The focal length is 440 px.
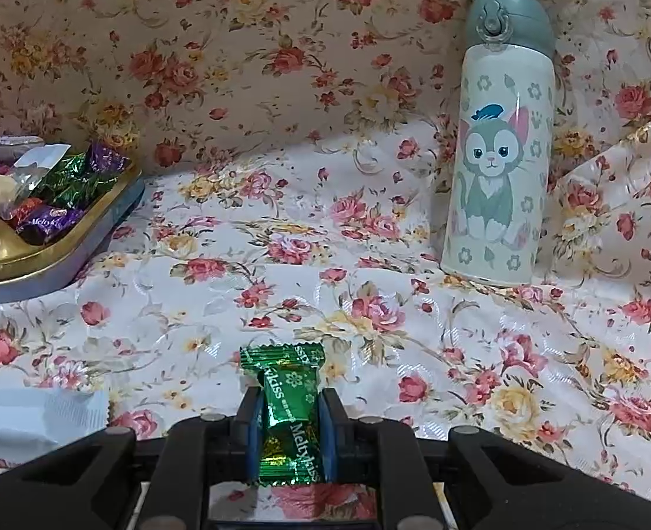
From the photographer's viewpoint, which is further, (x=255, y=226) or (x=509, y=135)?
(x=255, y=226)

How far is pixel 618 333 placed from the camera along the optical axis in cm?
21.2

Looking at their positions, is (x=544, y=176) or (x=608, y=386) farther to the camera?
(x=544, y=176)

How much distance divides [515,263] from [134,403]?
8.82 inches

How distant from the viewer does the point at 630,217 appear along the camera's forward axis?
230 mm

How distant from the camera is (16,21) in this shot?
0.807ft

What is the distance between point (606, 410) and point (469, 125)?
18.2 cm

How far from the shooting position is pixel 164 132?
345 millimetres

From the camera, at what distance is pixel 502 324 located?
0.696 feet

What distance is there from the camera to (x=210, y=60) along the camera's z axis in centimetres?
29.8

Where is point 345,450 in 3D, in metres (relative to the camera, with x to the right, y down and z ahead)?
(0.005, 0.040, 0.090)

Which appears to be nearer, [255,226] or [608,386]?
[608,386]

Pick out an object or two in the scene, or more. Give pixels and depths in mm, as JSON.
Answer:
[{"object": "cloth", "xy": [283, 274], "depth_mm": 238}, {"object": "candy", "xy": [287, 419], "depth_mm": 119}]

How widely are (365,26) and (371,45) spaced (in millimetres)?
17

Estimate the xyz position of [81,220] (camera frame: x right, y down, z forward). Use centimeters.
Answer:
(-14.5, -2.9, 23.2)

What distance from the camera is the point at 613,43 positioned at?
0.226 metres

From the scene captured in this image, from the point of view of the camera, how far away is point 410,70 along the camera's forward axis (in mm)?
309

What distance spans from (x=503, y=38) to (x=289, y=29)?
14.7 centimetres
